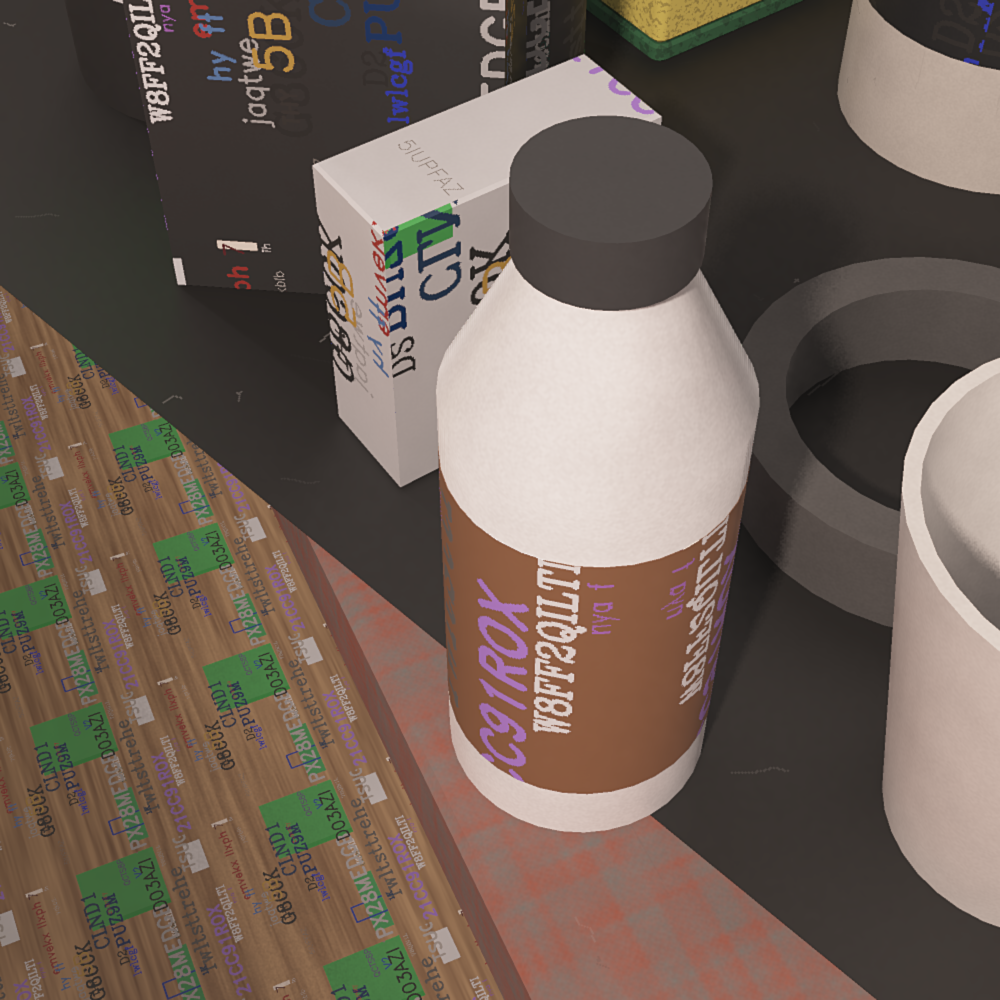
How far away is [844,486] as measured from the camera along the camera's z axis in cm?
36.6

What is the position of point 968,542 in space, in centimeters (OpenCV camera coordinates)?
(9.0, 0.8, 32.1)

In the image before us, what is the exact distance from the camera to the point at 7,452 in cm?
161.6

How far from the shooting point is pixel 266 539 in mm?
1544

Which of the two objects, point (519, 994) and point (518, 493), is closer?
point (518, 493)

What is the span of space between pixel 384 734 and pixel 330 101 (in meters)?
0.149

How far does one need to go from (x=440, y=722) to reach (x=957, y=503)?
0.118 m

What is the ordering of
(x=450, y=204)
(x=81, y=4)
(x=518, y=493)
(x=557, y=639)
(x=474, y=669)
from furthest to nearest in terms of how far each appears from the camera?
(x=81, y=4) > (x=450, y=204) > (x=474, y=669) > (x=557, y=639) > (x=518, y=493)

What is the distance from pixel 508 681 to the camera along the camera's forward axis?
0.304 metres

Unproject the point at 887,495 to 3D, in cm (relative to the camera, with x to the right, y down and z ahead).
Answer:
(9.2, -0.1, 39.6)

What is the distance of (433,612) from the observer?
0.374 meters

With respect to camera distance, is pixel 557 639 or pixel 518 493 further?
pixel 557 639

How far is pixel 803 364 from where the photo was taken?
408 millimetres

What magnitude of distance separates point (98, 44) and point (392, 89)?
13.3 centimetres

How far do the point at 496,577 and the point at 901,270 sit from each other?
0.585 ft

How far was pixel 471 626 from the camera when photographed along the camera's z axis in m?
0.302

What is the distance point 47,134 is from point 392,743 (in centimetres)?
22.7

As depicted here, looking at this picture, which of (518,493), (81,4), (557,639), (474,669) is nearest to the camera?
(518,493)

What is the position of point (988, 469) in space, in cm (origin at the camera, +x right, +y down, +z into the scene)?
(9.1, -0.6, 30.9)

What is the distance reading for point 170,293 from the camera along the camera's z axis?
0.443m

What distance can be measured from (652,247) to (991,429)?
0.317 ft

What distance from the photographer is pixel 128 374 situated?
423 mm
